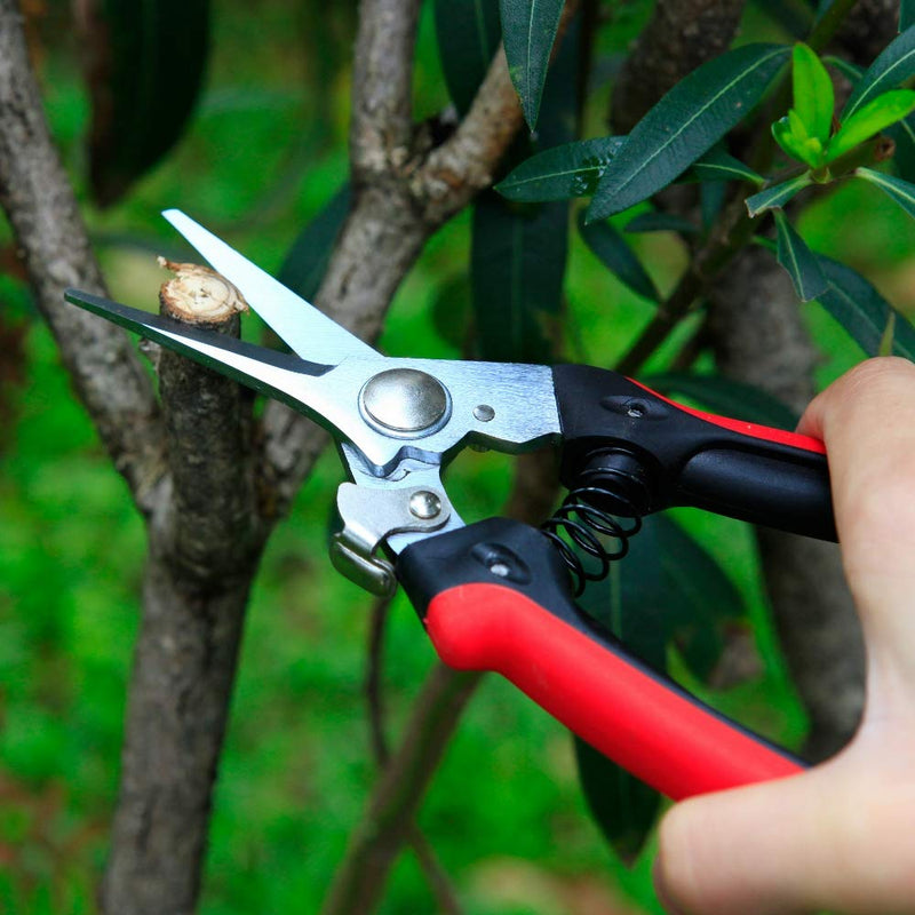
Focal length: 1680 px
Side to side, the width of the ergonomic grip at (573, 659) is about 1.6 centimetres.
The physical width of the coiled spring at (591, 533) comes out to 1.5 centimetres.
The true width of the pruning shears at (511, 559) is 5.8 centimetres.
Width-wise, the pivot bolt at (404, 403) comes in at 1.7 centimetres.
